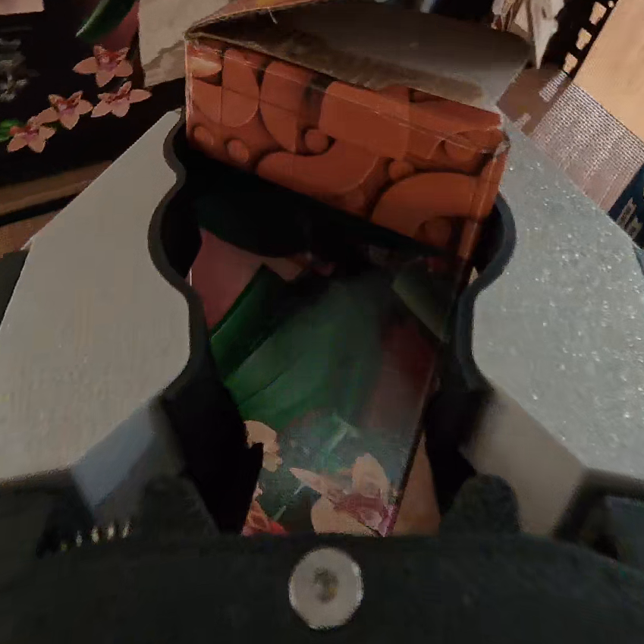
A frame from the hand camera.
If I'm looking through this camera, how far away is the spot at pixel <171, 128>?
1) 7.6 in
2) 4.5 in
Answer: 2
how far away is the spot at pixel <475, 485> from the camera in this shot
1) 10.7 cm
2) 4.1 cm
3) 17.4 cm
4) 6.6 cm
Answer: 4
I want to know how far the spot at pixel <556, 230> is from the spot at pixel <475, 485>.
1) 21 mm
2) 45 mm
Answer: 2
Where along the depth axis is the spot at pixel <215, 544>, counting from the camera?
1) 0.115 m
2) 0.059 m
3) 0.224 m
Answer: 2
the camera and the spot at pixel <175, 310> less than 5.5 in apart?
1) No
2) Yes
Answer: 2
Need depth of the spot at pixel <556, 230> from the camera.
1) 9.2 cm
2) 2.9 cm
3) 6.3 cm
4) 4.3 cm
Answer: 1
